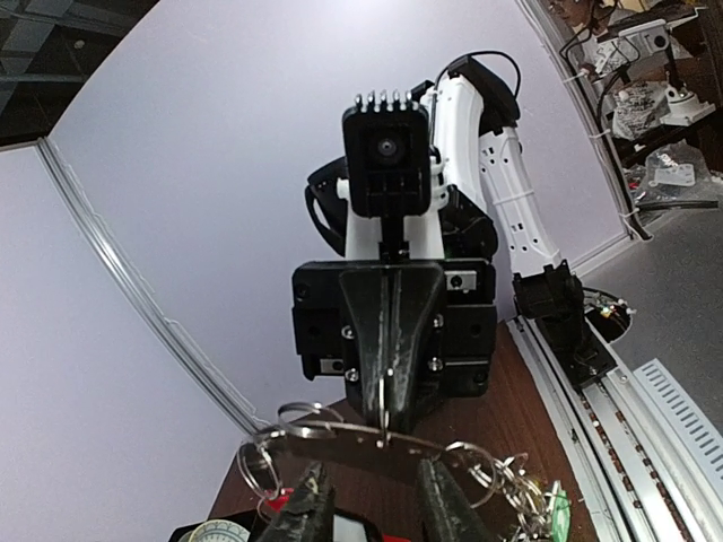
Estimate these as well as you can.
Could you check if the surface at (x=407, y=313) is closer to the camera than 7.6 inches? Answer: Yes.
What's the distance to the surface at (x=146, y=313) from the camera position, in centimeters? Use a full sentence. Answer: In this image, the depth of the surface at (x=146, y=313) is roughly 80.9 centimeters.
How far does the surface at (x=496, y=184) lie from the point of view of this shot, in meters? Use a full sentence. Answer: Seen from the camera, the surface at (x=496, y=184) lies at a depth of 0.457 meters.
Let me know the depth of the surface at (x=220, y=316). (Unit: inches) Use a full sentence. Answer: The z-distance from the camera to the surface at (x=220, y=316) is 32.2 inches.
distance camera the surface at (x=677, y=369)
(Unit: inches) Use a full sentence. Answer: The distance between the lens and the surface at (x=677, y=369) is 14.1 inches.
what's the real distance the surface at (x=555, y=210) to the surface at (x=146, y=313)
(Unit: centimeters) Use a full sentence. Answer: As the crow flies, the surface at (x=555, y=210) to the surface at (x=146, y=313) is 93.5 centimeters.
